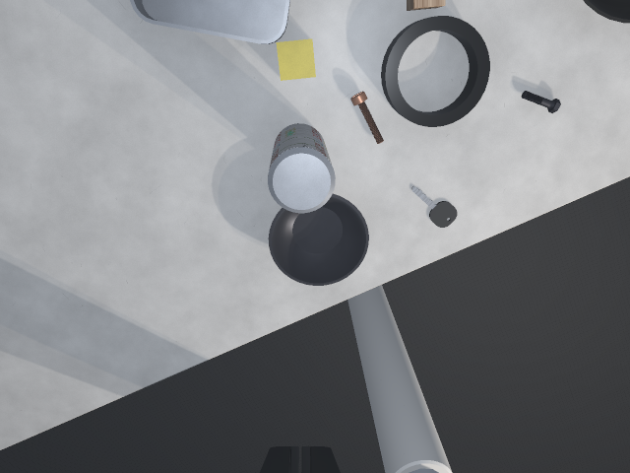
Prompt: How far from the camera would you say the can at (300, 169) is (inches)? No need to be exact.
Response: 14

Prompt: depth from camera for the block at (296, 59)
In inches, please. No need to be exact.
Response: 17

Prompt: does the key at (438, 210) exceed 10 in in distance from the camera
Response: yes

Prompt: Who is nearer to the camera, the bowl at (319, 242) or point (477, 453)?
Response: bowl at (319, 242)

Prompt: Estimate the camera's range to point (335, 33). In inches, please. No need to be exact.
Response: 18

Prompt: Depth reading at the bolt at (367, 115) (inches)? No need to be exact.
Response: 19

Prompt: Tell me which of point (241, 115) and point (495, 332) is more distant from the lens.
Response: point (495, 332)

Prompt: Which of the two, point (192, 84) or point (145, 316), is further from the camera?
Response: point (145, 316)

